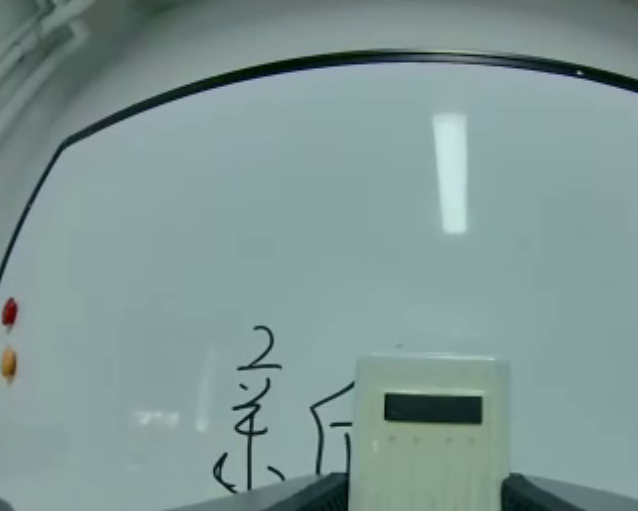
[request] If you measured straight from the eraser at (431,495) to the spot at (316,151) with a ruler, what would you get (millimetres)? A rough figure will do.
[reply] It comes to 185 mm.
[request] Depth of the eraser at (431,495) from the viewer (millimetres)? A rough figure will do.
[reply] Depth: 68 mm.
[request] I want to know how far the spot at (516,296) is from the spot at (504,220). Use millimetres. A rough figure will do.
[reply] Just about 40 mm.
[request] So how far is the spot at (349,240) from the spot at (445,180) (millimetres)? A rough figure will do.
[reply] Roughly 59 mm in a straight line.
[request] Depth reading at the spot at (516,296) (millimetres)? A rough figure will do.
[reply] 108 mm or so.
